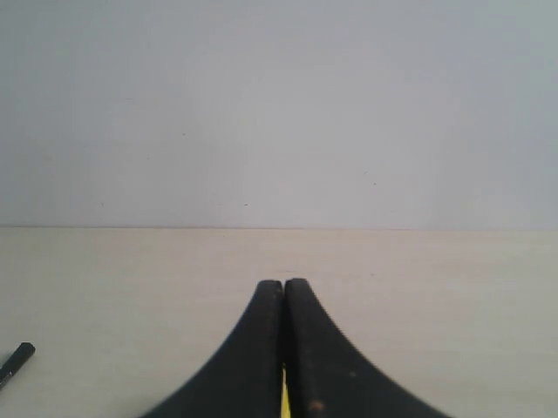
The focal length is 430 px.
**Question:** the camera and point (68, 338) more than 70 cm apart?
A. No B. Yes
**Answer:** A

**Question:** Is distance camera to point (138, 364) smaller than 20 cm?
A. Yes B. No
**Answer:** B

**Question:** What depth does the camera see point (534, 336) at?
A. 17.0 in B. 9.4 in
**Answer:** A

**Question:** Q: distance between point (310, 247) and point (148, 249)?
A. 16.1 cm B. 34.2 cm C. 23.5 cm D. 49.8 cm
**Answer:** C

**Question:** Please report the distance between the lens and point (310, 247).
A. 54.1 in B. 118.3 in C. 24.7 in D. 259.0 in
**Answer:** C

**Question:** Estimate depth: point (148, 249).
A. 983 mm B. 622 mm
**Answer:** B

